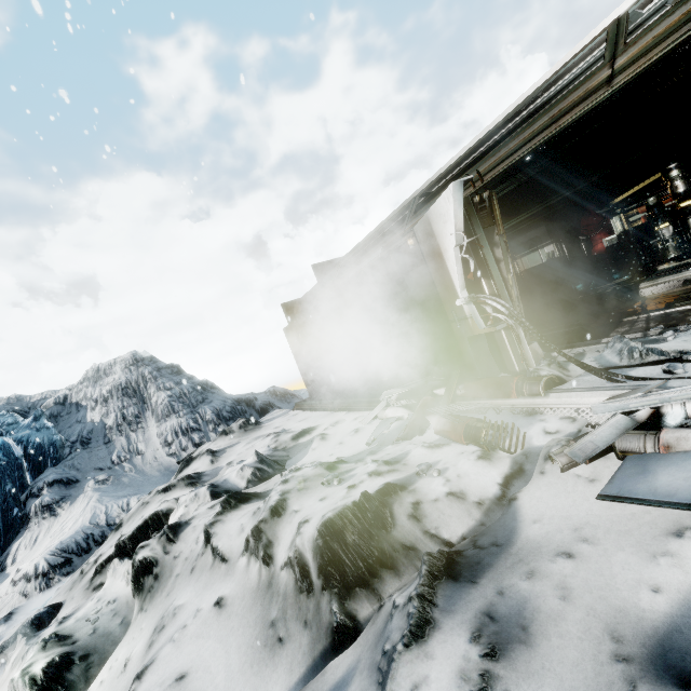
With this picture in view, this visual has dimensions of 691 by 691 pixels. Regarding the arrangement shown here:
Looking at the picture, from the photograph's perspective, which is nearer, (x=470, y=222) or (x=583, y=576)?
(x=583, y=576)

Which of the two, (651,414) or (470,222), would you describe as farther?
(470,222)

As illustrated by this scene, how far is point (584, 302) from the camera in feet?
32.8

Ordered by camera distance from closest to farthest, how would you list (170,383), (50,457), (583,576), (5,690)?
(583,576) < (5,690) < (50,457) < (170,383)

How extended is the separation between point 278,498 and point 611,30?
6263 millimetres

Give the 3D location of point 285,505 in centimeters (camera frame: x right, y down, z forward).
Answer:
(-63, 169, 365)

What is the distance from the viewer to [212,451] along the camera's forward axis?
9.72 metres

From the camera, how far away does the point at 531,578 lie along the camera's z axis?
84.2 inches

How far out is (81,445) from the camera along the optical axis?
1262 centimetres

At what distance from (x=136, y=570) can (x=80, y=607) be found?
1.65m

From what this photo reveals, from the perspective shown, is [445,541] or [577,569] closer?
[577,569]

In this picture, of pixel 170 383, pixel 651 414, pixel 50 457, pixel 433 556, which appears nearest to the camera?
pixel 433 556

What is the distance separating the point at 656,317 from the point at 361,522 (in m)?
7.51

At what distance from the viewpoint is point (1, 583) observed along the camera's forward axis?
8086 millimetres

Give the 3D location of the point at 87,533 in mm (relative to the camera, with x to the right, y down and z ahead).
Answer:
(-6318, 4622, 8477)

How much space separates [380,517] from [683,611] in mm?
1957

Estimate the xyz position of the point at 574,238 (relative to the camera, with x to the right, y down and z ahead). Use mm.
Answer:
(8301, -3887, 12500)

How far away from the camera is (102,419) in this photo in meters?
13.5

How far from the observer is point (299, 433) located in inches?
316

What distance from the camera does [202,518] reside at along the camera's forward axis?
516 centimetres

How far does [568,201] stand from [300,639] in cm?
1221

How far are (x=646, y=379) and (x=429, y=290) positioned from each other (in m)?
3.47

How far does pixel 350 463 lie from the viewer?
436cm
